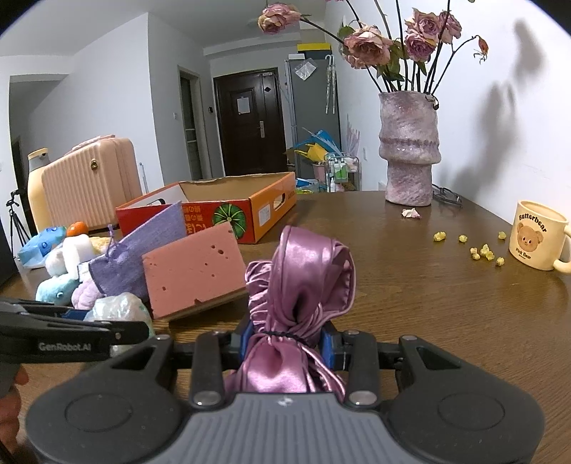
Prompt: What distance is the spot at [120, 217] from the camera at?
Response: 47.3 cm

Prompt: Give the depth of the spot at [287, 387] relative to the camera.
Response: 8.3 cm

Prompt: In three-dimensional space, how far apart are the spot at [366, 247] and the spot at [360, 196]?
Response: 28.0 cm

Prompt: The spot at [360, 196] is how far from the camera?
Response: 60.0 cm

Prompt: How far from the camera would you say the spot at [300, 350] is?
Response: 9.9 cm

Prompt: Give the 3D distance separating the spot at [300, 350] and the spot at [94, 188].
Response: 69.3 cm

